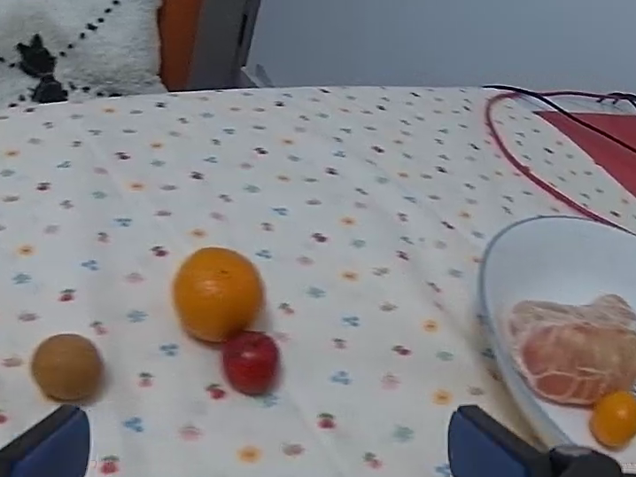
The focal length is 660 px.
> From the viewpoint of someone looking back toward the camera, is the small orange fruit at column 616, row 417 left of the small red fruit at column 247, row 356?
yes
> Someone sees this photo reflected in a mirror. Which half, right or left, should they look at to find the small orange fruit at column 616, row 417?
left
